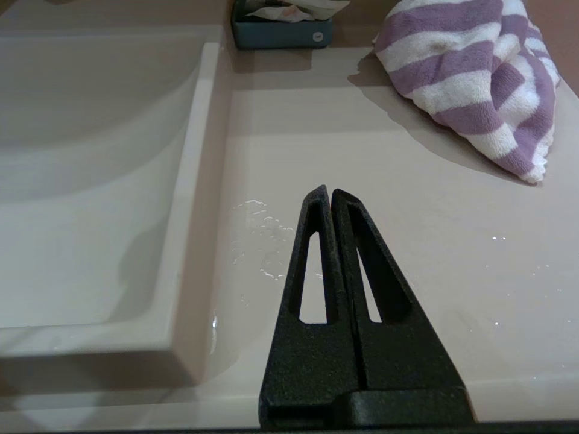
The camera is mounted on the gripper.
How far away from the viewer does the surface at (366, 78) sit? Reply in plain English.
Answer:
I'd estimate 16.7in.
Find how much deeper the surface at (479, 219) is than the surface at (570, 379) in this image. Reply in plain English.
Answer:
About 3.0in.
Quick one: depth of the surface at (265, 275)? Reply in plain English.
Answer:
Depth: 11.2in.
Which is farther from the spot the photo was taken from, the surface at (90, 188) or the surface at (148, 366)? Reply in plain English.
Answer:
The surface at (90, 188) is the farther one.
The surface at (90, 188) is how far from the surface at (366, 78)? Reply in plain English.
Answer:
Best guess: 12.1in.
